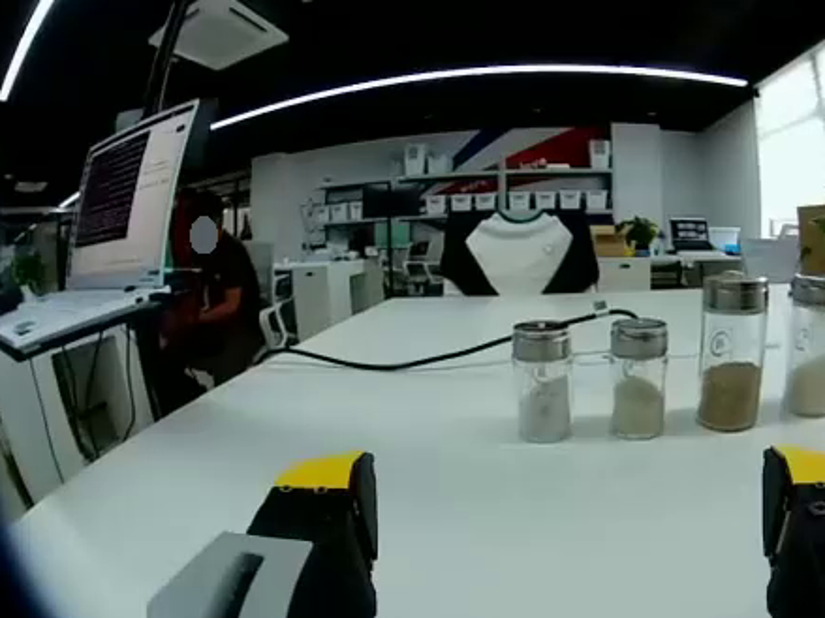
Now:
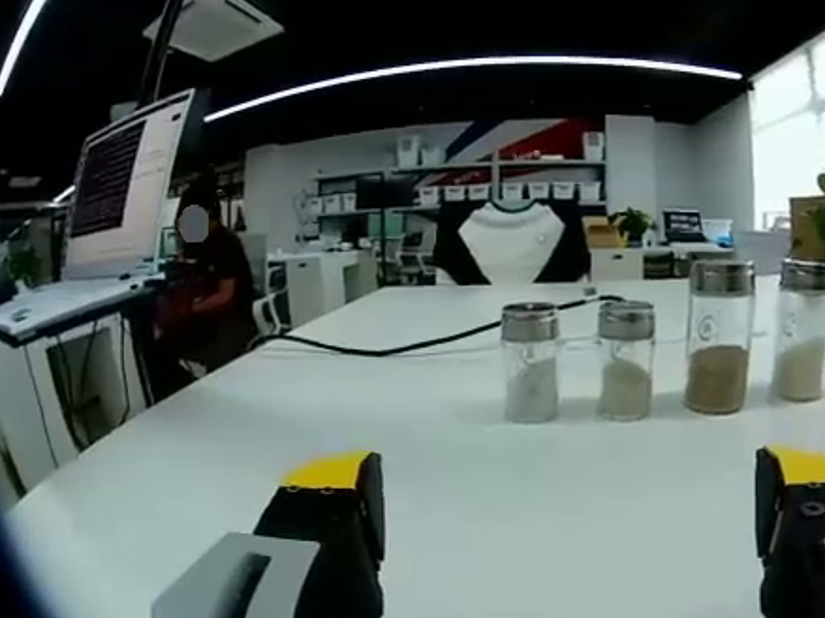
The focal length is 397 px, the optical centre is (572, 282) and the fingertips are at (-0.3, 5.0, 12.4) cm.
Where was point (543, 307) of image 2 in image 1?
[555, 326]
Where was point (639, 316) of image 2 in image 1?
[652, 335]
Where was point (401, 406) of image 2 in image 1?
[410, 422]
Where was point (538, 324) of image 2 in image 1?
[550, 344]
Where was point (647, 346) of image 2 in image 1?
[659, 364]
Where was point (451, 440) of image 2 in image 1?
[463, 459]
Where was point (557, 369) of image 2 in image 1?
[569, 386]
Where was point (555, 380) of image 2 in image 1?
[567, 398]
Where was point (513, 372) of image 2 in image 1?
[525, 391]
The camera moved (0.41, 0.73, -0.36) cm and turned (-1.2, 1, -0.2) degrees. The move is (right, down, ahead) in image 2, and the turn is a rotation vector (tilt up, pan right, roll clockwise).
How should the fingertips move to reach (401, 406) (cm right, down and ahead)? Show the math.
Same point in image 1: (410, 422)
Lens distortion: too large to triangulate
Estimated depth ≈ 32.0 cm
Right of the camera ≈ -15.3 cm
Down from the camera ≈ 11.1 cm
From the fingertips = (right, down, depth) − fingertips = (-15.3, 11.1, 32.0) − (-0.3, 5.0, 12.4) = (-15.0, 6.1, 19.6) cm
Between the fingers? no
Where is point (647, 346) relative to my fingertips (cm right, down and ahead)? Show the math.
Same point in image 1: (659, 364)
Lens distortion: small
Without the rotation = (659, 364) rotated by (1.2, -1, 0.2) degrees = (651, 355)
Disparity in y = 355 − 346 = 9 px, too small to triangulate
Estimated depth ≈ 30.0 cm
Right of the camera = (x − centre x) × depth / focal length = (647 − 572) × 30.0 / 397 = 5.7 cm
Down from the camera = (y − centre y) × depth / focal length = (346 − 282) × 30.0 / 397 = 4.8 cm
From the fingertips = (right, down, depth) − fingertips = (5.7, 4.8, 30.0) − (-0.3, 5.0, 12.4) = (6.0, -0.2, 17.6) cm
Between the fingers? no
